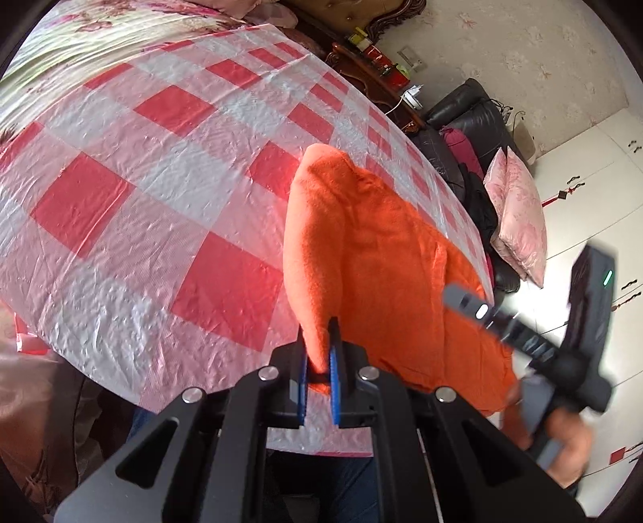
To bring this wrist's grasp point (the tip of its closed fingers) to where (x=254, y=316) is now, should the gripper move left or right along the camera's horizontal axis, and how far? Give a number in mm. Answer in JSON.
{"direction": "left", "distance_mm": 38}

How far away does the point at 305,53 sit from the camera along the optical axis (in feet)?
1.198

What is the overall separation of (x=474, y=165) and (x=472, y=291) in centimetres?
96.3

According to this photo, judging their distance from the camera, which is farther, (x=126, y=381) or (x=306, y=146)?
(x=306, y=146)

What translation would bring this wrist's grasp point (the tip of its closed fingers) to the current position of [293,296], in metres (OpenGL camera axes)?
(-0.014, 0.018, 0.000)

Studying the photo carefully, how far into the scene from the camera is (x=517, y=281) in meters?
1.033

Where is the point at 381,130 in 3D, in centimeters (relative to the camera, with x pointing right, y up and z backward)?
(11.4, 24.8, -40.2)

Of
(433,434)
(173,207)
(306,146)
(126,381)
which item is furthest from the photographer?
(306,146)

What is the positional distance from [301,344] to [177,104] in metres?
0.206

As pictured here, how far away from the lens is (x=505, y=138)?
919 mm

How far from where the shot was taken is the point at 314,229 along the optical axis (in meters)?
0.158

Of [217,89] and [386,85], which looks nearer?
[217,89]

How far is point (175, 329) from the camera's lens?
0.347 feet

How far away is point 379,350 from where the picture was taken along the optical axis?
7.16 inches

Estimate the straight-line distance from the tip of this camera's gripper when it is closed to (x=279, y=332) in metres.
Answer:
0.028

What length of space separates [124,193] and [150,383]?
0.345ft

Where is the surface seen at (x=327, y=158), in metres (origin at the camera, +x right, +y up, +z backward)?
(0.006, 0.092, -0.201)

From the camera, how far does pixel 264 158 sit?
0.615 ft

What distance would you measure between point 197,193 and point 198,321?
0.080 meters

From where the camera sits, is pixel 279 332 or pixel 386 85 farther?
pixel 386 85

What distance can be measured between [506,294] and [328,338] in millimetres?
1462

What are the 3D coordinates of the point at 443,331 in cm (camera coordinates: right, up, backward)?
(14.1, -7.7, -25.0)

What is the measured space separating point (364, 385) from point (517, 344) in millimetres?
129

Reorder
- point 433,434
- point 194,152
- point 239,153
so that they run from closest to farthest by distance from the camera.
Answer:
point 433,434, point 194,152, point 239,153

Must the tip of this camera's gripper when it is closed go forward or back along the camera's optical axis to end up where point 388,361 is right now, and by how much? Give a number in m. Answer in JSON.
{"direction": "forward", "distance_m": 0.054}

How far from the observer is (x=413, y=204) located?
0.352 metres

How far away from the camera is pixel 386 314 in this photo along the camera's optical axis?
20.0 cm
